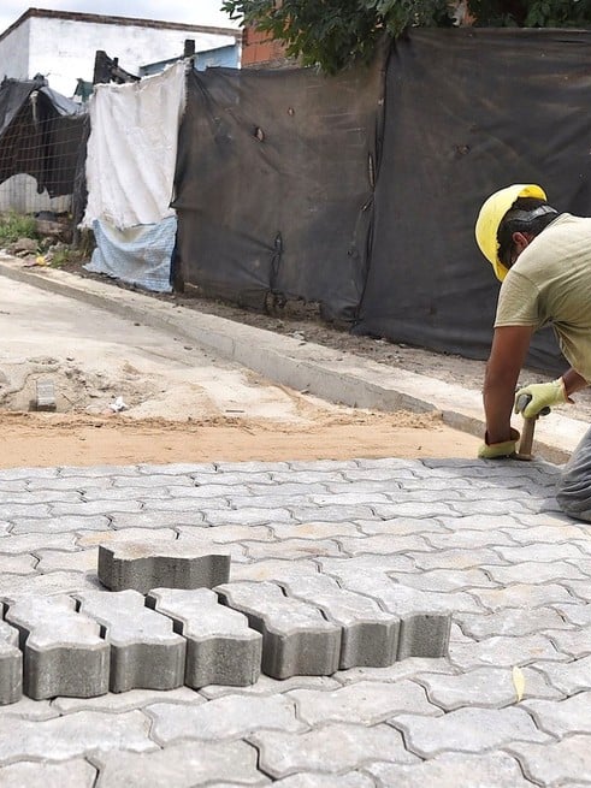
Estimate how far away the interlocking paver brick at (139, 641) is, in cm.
236.3
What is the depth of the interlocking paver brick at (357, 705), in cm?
238.9
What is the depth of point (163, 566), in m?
2.885
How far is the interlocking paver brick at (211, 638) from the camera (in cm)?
241.6
